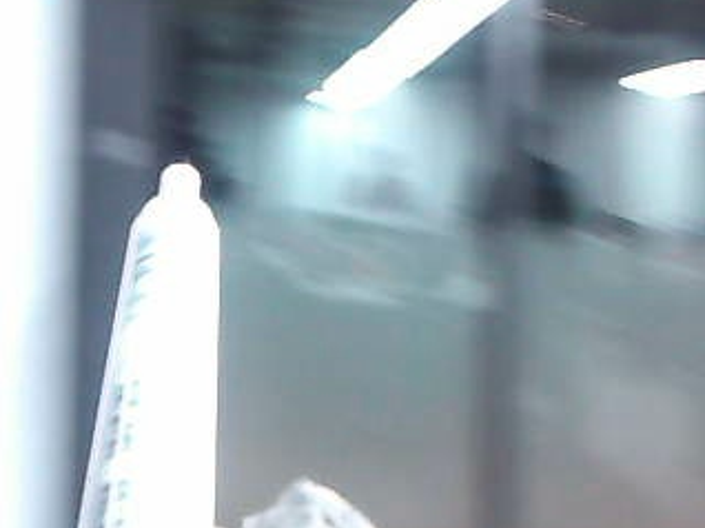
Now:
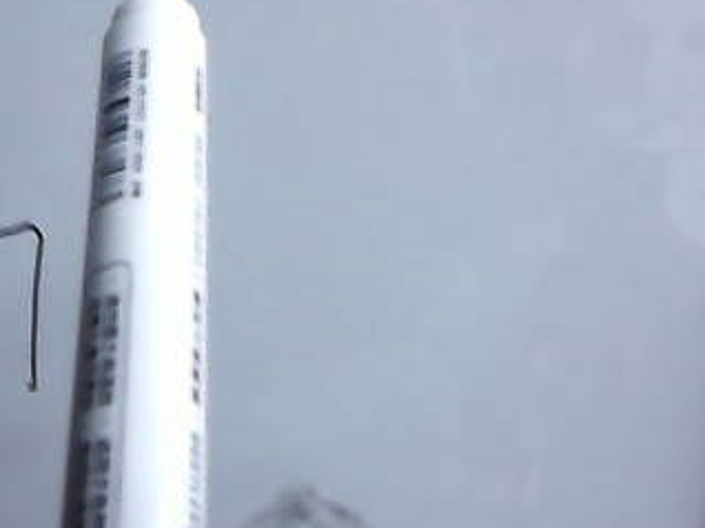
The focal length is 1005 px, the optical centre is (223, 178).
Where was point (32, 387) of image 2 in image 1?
out of view
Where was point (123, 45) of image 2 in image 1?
moved
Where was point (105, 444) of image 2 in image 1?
moved
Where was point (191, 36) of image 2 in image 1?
moved
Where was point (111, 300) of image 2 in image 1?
moved
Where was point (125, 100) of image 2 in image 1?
moved
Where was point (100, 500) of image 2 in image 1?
moved
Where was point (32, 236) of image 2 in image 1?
out of view
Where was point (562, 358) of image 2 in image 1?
out of view
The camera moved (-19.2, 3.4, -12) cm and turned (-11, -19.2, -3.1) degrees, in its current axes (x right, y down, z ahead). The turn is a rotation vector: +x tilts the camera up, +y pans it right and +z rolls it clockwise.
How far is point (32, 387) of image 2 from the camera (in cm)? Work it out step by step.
Match in image 1: out of view, so can't triangulate
Depth by eye: about 50.3 cm
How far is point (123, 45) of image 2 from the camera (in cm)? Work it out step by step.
Match in image 1: it moved, so can't triangulate
Depth by eye: about 12.8 cm
